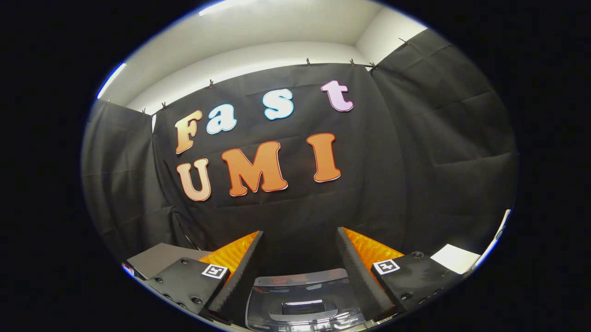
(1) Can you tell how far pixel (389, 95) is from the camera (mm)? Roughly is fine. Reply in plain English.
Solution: I'd estimate 828 millimeters.
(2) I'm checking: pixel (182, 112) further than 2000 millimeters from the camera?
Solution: No.
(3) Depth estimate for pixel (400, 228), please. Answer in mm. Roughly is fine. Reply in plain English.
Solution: It's 871 millimeters away.
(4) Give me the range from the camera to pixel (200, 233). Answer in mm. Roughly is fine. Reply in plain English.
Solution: Looks like 1022 millimeters.
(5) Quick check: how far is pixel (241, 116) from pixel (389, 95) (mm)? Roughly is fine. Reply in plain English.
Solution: It's about 1085 millimeters.
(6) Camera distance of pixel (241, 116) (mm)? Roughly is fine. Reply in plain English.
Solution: I'd estimate 917 millimeters.
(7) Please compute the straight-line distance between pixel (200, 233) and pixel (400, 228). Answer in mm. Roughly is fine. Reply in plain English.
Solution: I'd say 1640 millimeters.
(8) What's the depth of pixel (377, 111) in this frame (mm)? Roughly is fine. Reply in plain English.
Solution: 871 millimeters.
